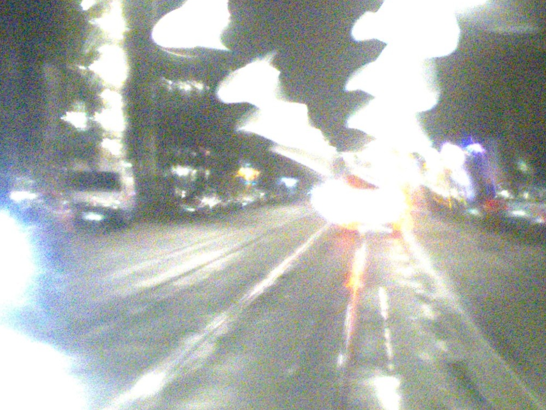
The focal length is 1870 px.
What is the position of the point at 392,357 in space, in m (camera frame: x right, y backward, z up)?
(1.04, -16.23, -1.32)

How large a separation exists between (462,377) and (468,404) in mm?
1857

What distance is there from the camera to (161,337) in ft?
60.3

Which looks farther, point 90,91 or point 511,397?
point 90,91

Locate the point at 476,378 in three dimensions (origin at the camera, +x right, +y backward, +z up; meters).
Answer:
(1.58, -14.49, -1.34)

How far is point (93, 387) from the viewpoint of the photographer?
45.4ft

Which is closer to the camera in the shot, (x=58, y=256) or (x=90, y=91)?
(x=58, y=256)

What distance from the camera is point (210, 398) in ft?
43.1

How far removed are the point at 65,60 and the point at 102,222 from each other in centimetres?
723

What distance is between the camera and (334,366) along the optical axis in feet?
50.9

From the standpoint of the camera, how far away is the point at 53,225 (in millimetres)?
21111

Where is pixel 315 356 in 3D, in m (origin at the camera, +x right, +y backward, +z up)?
(0.35, -15.76, -1.27)

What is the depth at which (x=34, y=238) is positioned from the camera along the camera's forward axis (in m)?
21.1

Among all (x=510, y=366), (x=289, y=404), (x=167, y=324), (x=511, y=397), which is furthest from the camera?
(x=167, y=324)

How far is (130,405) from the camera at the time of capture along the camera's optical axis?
1260 centimetres

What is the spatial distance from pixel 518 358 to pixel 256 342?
2675mm

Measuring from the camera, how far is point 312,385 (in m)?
14.0

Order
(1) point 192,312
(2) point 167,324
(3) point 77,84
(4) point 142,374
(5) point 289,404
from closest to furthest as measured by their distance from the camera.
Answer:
(5) point 289,404, (4) point 142,374, (2) point 167,324, (1) point 192,312, (3) point 77,84

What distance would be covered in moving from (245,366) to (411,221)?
44184 millimetres

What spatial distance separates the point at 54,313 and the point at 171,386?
25.5 feet

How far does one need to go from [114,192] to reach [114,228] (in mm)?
1966

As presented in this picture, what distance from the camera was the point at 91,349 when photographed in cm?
1675

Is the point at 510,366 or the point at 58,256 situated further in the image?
the point at 58,256
